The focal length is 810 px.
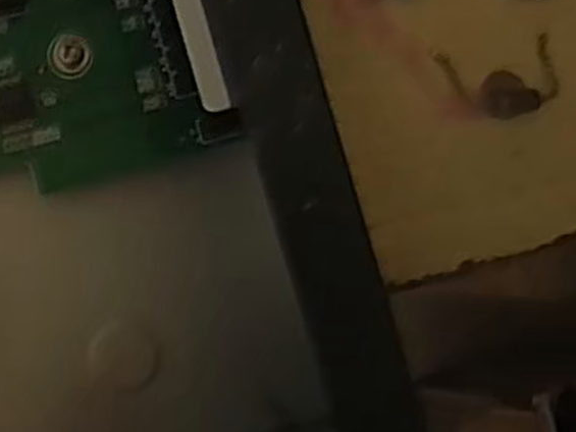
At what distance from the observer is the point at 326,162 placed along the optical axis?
128 mm

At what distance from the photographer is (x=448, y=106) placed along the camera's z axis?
18.1 centimetres

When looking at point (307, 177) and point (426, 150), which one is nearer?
point (307, 177)

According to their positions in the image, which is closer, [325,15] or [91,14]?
[91,14]

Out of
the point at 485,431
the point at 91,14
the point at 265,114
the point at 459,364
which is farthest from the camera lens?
the point at 459,364

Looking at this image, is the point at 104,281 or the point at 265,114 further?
the point at 104,281

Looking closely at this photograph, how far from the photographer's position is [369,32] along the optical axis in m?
0.178

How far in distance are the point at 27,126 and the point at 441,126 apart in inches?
3.41

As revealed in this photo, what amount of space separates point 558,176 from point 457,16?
0.131 feet

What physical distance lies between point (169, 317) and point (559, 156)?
89 millimetres

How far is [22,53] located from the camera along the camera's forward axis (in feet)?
0.488

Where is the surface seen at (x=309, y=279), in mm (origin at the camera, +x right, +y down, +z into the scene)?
(3, 10, 127)

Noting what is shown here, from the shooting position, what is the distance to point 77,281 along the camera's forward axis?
0.523 feet

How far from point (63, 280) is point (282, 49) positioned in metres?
0.066

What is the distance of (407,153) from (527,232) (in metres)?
0.030

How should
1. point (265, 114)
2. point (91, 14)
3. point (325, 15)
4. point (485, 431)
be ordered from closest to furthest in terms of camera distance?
point (265, 114), point (91, 14), point (325, 15), point (485, 431)

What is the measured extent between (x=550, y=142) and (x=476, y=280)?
531mm

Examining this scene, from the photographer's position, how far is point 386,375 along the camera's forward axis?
131 mm

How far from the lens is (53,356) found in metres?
0.157

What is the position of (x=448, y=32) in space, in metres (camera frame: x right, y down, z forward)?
(0.032, -0.039, 0.182)

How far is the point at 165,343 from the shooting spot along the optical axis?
161mm

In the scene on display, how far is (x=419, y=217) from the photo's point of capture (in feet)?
0.587

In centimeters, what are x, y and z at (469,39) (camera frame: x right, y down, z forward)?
(3.7, -3.7, 18.3)
